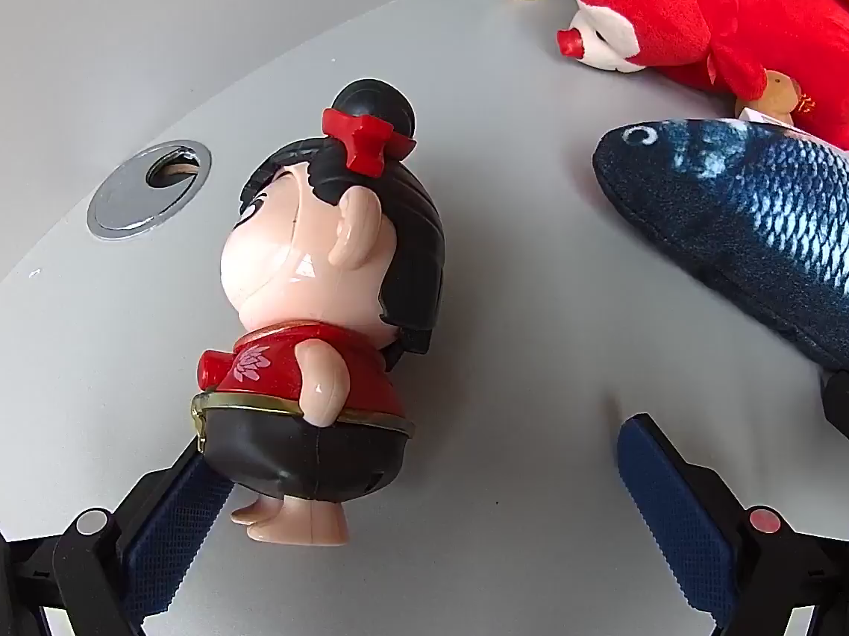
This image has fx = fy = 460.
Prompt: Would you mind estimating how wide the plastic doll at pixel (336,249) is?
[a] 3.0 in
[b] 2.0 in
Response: [b] 2.0 in

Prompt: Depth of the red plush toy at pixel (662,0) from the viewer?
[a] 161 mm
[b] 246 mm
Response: [a] 161 mm

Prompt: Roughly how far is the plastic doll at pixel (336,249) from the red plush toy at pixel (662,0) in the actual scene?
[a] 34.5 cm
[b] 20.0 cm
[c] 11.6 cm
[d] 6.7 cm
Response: [b] 20.0 cm

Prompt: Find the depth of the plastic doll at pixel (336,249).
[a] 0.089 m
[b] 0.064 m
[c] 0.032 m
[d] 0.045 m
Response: [a] 0.089 m

